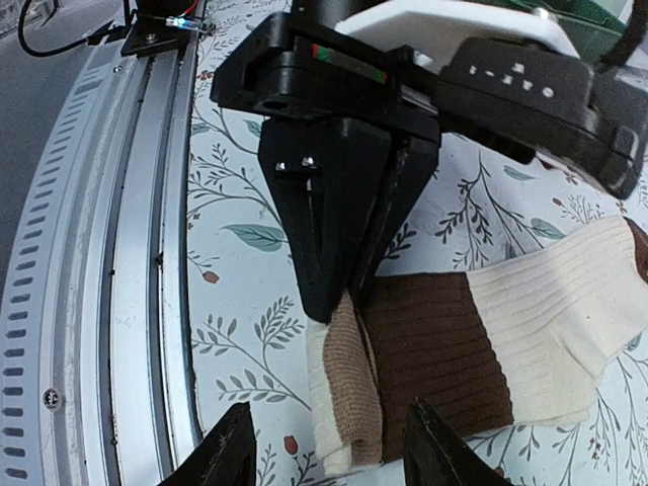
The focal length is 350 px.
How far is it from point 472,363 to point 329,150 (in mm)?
112

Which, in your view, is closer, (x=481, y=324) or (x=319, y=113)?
(x=319, y=113)

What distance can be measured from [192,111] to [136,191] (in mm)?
76

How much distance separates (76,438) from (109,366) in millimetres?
42

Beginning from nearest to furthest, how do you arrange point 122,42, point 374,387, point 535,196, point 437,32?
point 437,32
point 374,387
point 535,196
point 122,42

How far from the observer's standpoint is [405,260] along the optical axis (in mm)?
173

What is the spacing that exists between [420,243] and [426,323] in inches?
1.81

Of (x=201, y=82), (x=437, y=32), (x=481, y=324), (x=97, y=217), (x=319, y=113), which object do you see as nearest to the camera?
(x=437, y=32)

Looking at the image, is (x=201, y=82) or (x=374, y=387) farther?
(x=201, y=82)

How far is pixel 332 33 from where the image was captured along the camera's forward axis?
0.094 metres

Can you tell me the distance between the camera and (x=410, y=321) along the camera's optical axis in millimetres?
150

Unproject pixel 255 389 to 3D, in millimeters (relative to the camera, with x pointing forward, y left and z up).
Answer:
(138, 30, -64)

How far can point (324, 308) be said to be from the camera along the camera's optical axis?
0.132m

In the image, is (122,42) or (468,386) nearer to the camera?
(468,386)

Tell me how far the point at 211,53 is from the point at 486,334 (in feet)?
1.007

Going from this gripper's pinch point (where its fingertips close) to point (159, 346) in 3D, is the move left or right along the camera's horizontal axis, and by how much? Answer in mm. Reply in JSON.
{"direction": "left", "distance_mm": 79}

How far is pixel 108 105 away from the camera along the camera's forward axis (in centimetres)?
23.0

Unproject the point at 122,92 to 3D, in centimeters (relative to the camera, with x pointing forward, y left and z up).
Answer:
(23.9, 17.3, 12.5)

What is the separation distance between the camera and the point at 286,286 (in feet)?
0.536

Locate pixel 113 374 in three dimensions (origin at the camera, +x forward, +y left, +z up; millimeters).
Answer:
(135, 101, -64)

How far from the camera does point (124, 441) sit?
11.9cm

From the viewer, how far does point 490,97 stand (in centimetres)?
6.5

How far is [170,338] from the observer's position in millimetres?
147

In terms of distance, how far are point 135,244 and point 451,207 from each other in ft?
0.592

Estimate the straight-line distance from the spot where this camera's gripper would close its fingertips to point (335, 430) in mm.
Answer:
15

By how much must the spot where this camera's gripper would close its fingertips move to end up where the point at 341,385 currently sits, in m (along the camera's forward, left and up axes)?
(0.020, -0.004, 0.002)

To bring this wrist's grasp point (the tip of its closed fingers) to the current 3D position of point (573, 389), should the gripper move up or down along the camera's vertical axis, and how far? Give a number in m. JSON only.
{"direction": "down", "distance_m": 0.025}
